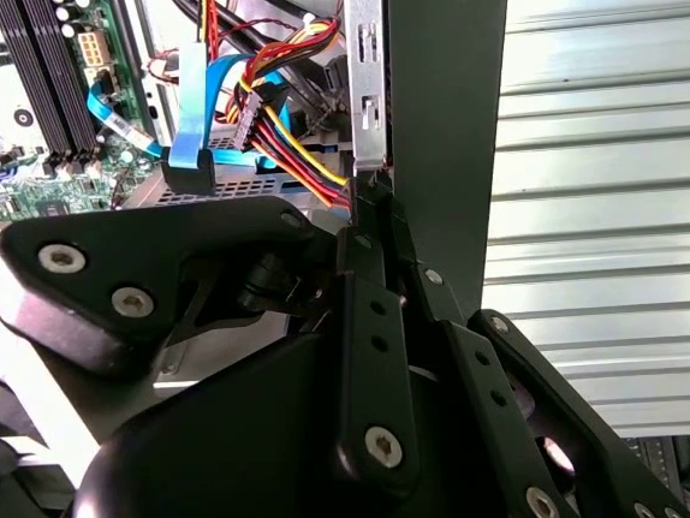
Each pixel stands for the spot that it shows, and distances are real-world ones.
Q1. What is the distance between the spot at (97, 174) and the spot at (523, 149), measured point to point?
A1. Approximately 30.3 cm.

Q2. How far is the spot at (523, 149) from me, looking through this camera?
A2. Approximately 34.6 cm.

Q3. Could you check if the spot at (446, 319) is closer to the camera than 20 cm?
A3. Yes.

